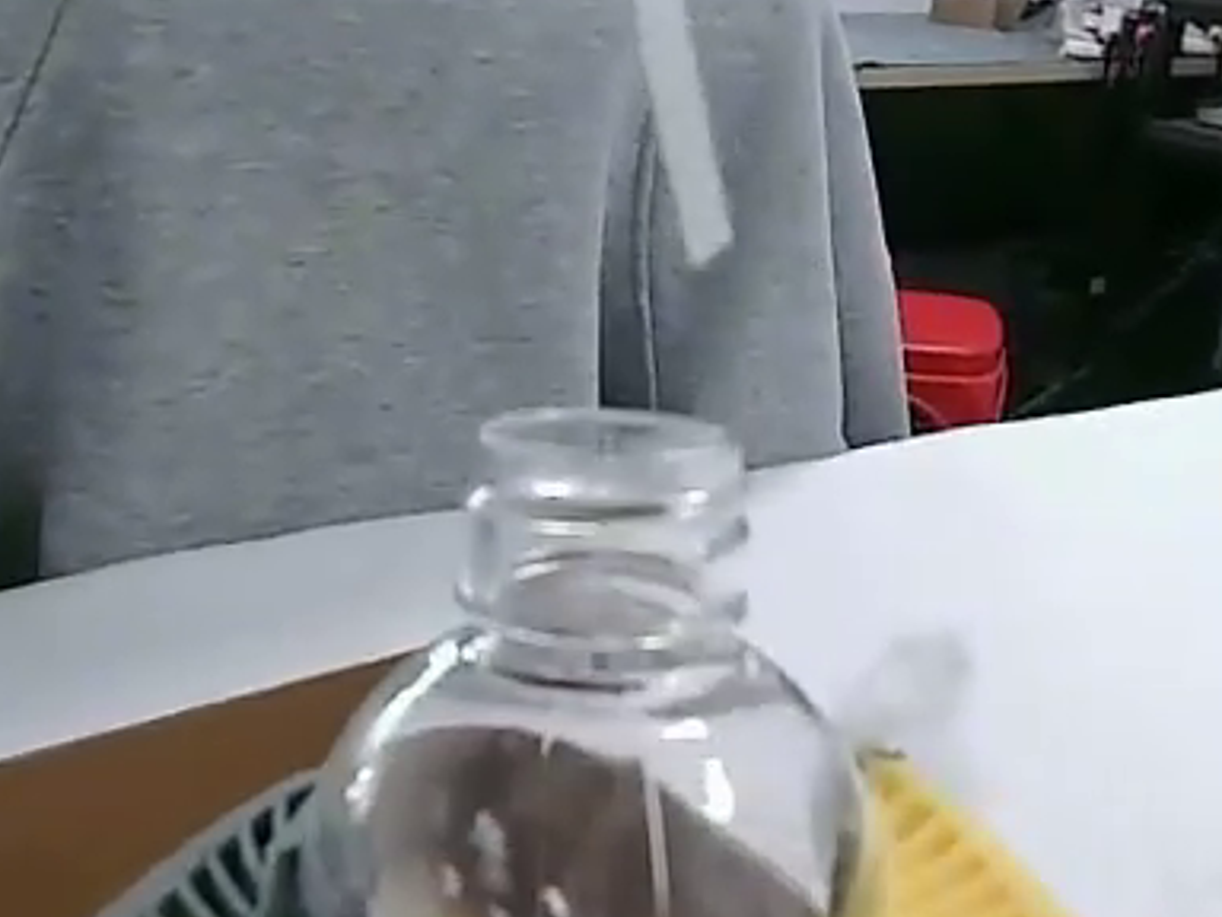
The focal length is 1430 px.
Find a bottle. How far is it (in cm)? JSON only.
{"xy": [583, 842], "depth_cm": 9.6}
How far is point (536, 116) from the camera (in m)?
0.45
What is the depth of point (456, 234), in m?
0.46
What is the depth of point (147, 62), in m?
0.40
